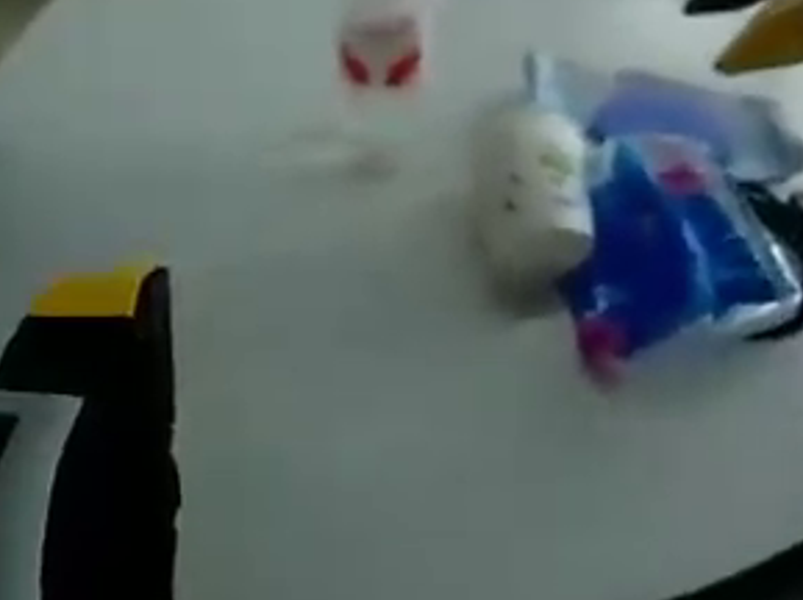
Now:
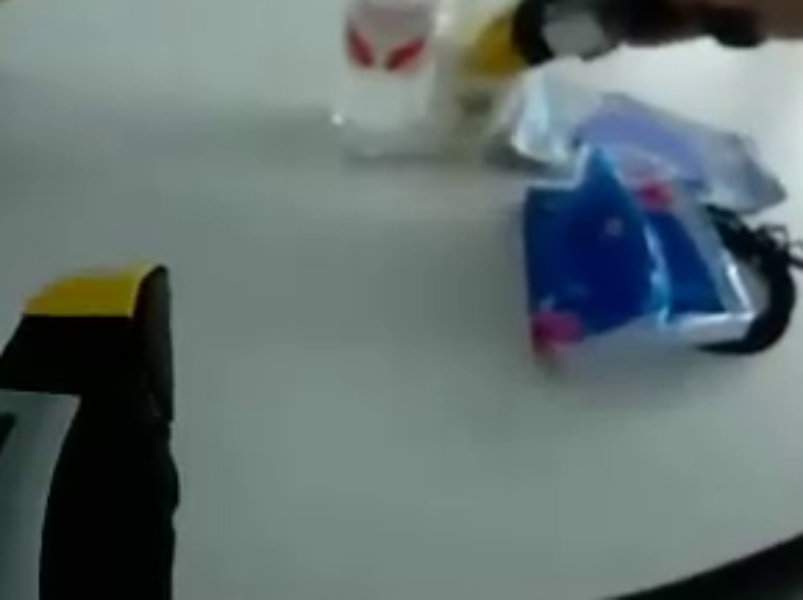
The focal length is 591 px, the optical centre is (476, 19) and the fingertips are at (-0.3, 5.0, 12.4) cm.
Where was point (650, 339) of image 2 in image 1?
[698, 337]
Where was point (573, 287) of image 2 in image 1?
[608, 292]
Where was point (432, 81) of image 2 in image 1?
[436, 89]
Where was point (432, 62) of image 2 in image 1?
[431, 71]
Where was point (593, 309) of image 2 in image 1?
[630, 314]
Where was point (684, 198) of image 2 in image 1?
[716, 179]
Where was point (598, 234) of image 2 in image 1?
[633, 234]
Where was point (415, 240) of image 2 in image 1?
[437, 259]
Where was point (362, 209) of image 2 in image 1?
[377, 232]
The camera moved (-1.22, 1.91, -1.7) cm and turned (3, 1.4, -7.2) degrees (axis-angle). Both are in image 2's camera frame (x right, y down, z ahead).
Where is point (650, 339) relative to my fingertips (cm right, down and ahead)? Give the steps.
In image 1: (698, 337)
Lens distortion: too large to triangulate
Depth by eye ≈ 24.0 cm
Right of the camera ≈ 8.2 cm
Down from the camera ≈ 15.0 cm
From the fingertips = (right, down, depth) - fingertips = (8.2, 15.0, 24.0) - (-0.3, 5.0, 12.4) = (8.5, 10.0, 11.6) cm
Between the fingers? no
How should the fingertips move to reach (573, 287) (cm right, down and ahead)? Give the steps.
In image 1: (608, 292)
Lens distortion: too large to triangulate
Depth by eye ≈ 28.1 cm
Right of the camera ≈ 5.0 cm
Down from the camera ≈ 13.9 cm
From the fingertips = (right, down, depth) - fingertips = (5.0, 13.9, 28.1) - (-0.3, 5.0, 12.4) = (5.3, 8.9, 15.7) cm
Between the fingers? no
